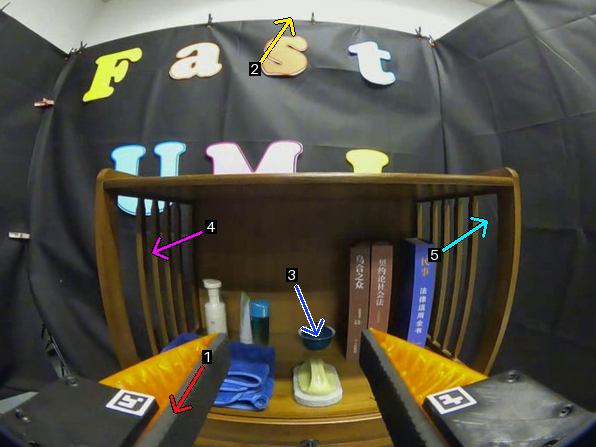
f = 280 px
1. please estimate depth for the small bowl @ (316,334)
21.5 inches.
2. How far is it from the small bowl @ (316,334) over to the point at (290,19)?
57.0 inches.
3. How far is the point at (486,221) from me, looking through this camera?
33.2 inches.
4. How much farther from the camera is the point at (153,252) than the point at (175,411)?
14.8 inches.
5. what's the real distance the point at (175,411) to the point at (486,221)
41.5 inches.
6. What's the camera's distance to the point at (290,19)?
39.7 inches.
